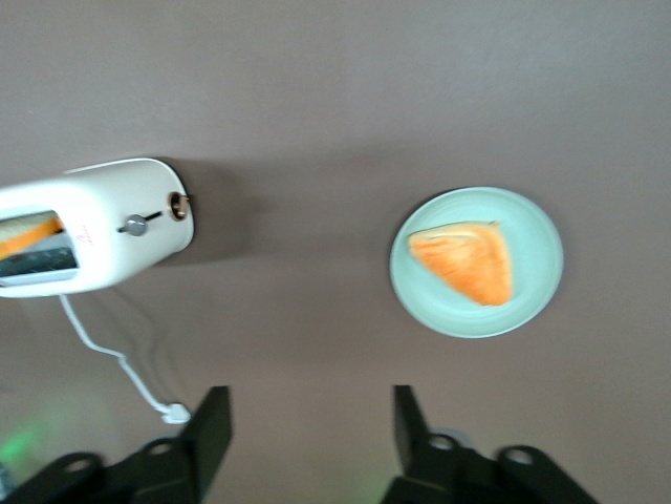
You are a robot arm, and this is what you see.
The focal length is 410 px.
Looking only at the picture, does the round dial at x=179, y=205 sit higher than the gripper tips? yes
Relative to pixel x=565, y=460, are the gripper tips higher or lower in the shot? higher
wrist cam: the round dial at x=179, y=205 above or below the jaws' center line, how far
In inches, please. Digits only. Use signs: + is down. -2.6
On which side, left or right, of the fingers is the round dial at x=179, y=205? left
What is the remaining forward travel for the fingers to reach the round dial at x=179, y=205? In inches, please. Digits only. 15.1
